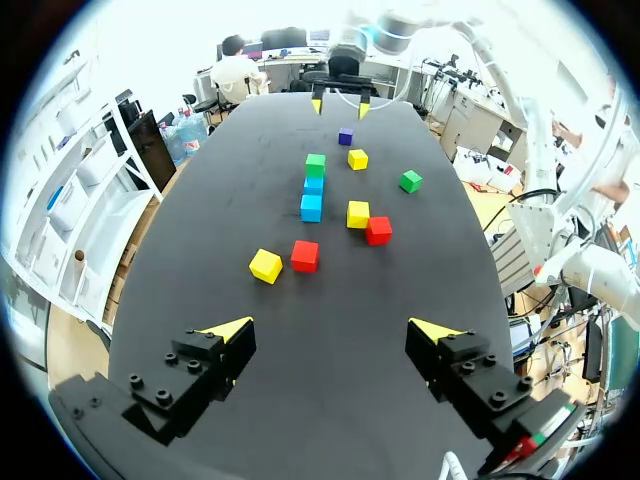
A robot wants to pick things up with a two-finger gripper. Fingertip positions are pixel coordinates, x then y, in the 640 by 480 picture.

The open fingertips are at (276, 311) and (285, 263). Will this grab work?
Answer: No

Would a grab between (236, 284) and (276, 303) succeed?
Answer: No

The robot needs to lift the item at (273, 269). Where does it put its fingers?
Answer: [[249, 261], [288, 276]]

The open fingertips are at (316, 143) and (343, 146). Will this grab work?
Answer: No

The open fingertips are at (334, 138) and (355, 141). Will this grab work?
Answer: Yes

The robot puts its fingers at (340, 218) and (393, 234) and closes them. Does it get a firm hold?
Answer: Yes

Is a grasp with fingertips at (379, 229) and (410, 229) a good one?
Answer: No

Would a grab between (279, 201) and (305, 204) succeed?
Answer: No

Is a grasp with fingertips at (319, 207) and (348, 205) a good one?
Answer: No

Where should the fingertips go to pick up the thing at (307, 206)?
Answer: [[296, 211], [327, 213]]

